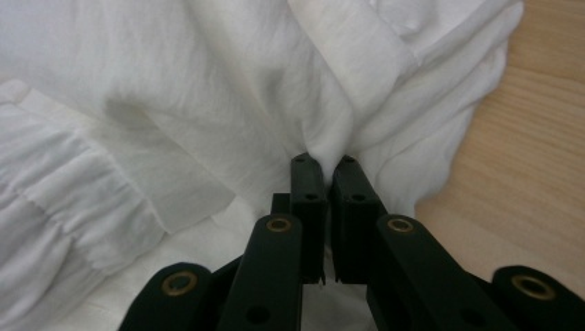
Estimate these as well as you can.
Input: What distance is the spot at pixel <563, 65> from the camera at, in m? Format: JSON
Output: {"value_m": 0.135}
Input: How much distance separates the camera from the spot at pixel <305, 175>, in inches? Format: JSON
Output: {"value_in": 3.5}
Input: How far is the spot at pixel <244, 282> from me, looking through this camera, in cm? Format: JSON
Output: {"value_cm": 5.4}
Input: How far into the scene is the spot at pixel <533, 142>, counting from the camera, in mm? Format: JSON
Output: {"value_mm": 122}
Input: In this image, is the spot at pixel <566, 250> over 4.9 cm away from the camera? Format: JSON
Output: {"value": true}
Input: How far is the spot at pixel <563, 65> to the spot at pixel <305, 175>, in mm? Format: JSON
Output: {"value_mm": 136}
